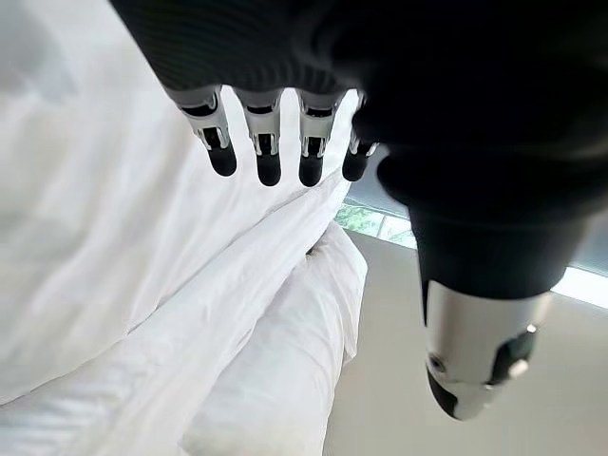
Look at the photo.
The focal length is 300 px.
Input: The surface at (x=217, y=370) or the surface at (x=85, y=304): which one is nearer the camera? Format: JSON
Output: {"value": "surface at (x=85, y=304)"}
Input: How far is the surface at (x=392, y=389) to the surface at (x=217, y=370)? In centimeters, please. Round it. Format: JSON
Output: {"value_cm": 58}
Input: what depth is the surface at (x=392, y=389) at
In centimeters, please. Round it. Format: JSON
Output: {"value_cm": 84}
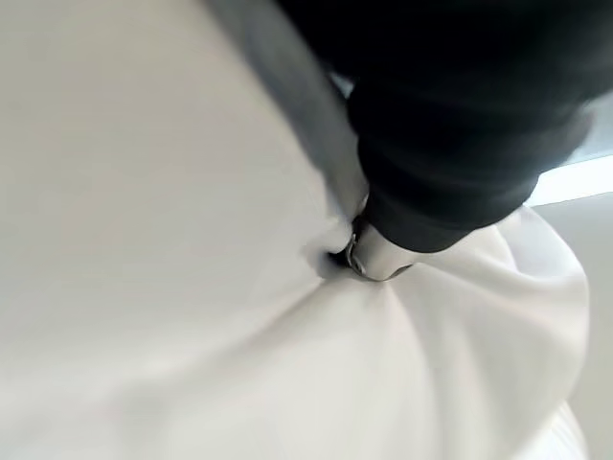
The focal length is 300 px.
Input: How far is the surface at (x=201, y=215) to the surface at (x=544, y=155)? In centimeters, please. Round it. Format: JSON
Output: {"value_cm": 8}
Input: what depth is the surface at (x=31, y=387) at
In centimeters, please. Round it. Format: JSON
Output: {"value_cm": 6}
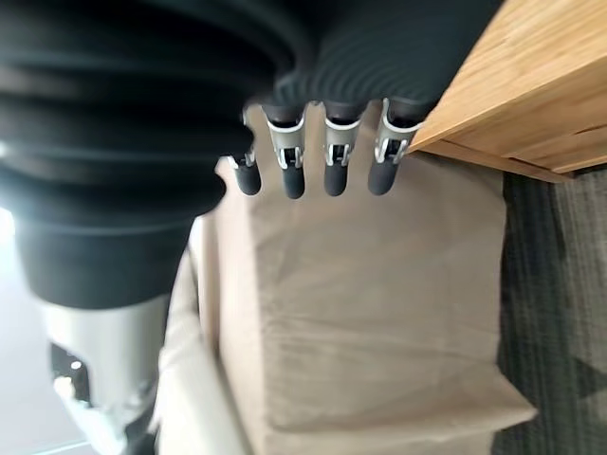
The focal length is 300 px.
Input: How far is the surface at (x=281, y=50) to the surface at (x=132, y=264)? In centimeters, please. Round it. Format: JSON
Output: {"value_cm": 5}
Input: what depth is the surface at (x=291, y=47) at
In centimeters, please. Round it. Format: JSON
Output: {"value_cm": 6}
